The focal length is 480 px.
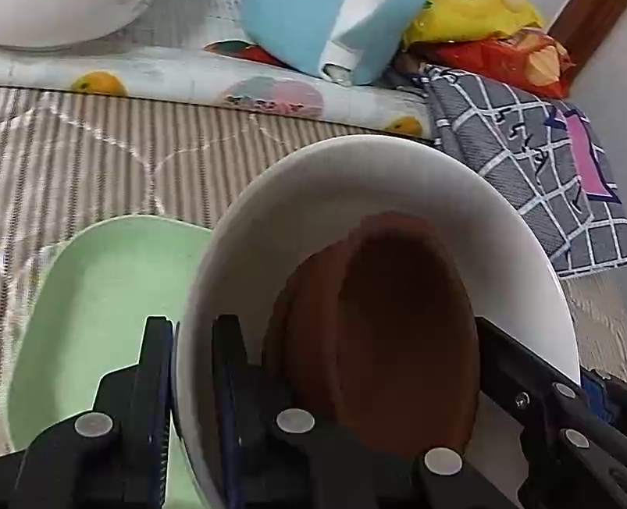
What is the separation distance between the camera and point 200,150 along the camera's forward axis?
0.301 m

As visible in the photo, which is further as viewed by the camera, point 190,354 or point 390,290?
point 390,290

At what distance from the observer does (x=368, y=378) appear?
0.436 ft

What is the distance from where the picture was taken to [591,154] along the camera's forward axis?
17.88 inches

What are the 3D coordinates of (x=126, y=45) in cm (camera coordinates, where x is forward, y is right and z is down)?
(30.8, -13.2, -15.3)

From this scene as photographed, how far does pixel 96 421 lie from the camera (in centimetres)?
7.4

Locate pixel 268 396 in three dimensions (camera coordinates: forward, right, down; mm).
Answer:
(89, -8, 27)

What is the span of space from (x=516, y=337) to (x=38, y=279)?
21.5 cm

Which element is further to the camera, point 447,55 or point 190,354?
point 447,55

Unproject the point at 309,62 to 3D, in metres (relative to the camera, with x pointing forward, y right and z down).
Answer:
(0.364, 0.002, -0.151)

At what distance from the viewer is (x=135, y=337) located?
20.9 cm

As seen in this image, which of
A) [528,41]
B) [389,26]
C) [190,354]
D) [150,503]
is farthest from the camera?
[528,41]

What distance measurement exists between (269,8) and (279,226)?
0.297m

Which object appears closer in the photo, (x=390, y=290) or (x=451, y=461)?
(x=451, y=461)

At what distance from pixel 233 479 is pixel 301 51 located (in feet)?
1.140

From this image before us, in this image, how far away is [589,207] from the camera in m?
0.437

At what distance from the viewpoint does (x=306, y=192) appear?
122 mm

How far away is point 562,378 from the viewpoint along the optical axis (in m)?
0.125

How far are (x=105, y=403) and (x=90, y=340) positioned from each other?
0.131m

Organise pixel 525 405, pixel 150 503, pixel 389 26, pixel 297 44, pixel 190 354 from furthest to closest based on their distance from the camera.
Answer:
pixel 297 44 > pixel 389 26 > pixel 525 405 > pixel 190 354 > pixel 150 503

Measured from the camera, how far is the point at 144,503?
0.214ft

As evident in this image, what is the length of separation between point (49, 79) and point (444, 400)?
0.936 ft

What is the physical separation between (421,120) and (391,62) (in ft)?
0.310
